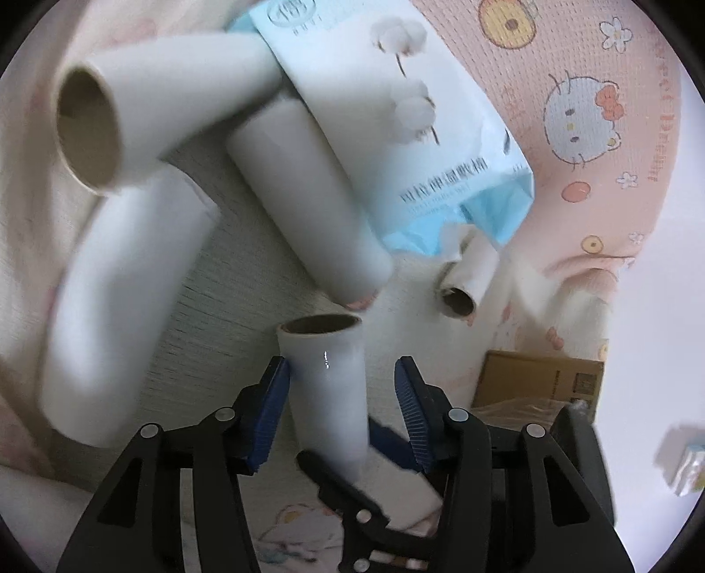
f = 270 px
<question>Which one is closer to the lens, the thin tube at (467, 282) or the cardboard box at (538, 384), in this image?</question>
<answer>thin tube</answer>
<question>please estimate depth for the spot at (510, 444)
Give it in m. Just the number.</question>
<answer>0.060</answer>
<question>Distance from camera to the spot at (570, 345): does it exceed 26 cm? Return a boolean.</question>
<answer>True</answer>
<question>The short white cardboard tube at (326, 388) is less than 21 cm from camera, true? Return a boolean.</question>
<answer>True</answer>
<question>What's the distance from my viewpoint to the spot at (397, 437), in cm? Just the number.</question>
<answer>16.0</answer>
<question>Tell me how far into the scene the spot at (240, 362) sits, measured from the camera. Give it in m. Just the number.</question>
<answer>0.131</answer>
